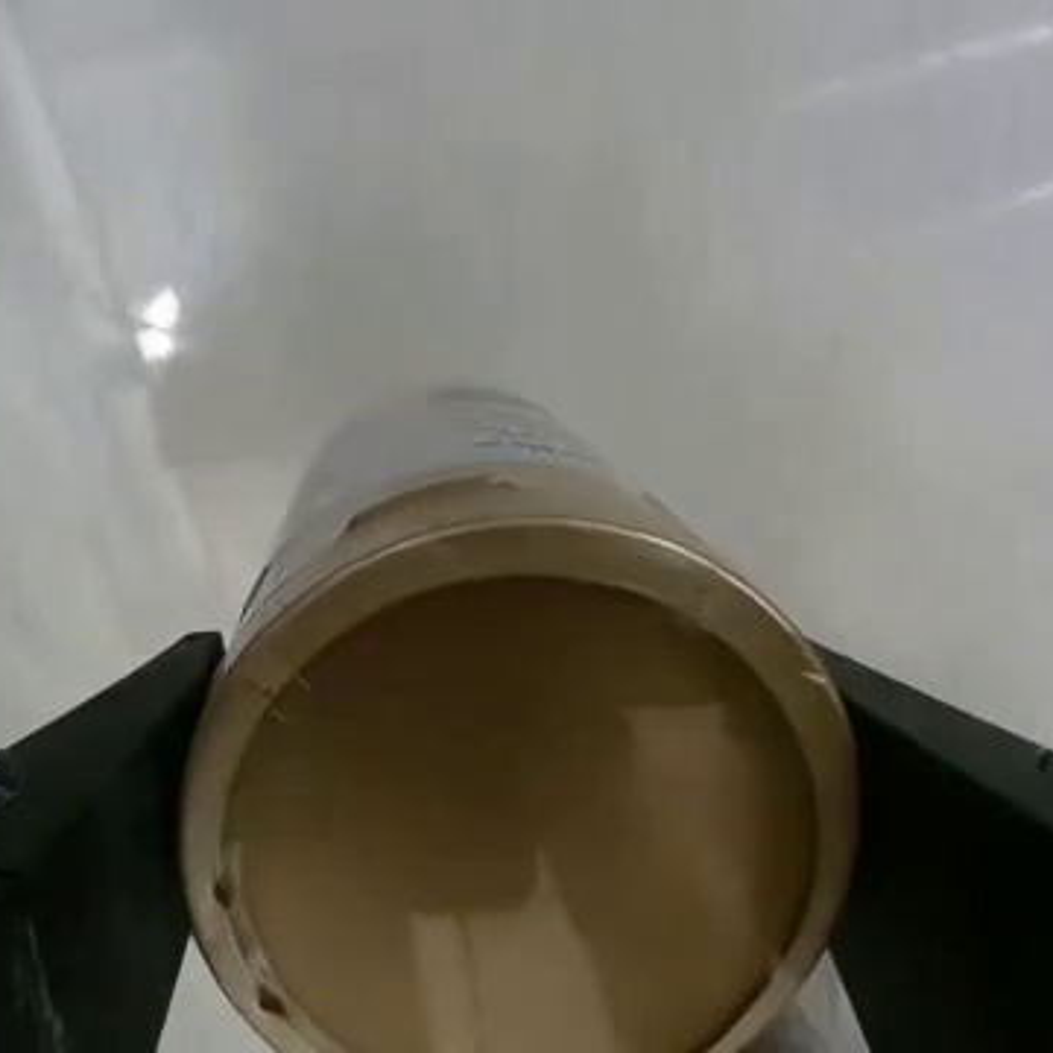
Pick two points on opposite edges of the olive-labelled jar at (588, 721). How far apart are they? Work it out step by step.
True span: about 5.6 cm
Opposite edges: (203, 721), (843, 721)
Span in pixels = 843 - 203 = 640 px
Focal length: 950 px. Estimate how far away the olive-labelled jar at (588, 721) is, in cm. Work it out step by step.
Distance = focal length * true span / span in pixels = 950 * 5.6 / 640 = 8.3 cm
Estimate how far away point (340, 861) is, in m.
0.08
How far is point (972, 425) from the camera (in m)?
0.29
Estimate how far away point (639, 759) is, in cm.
8.3
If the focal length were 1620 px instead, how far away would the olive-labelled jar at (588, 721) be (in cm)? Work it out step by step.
Distance = focal length * true span / span in pixels = 1620 * 5.6 / 640 = 14.2 cm
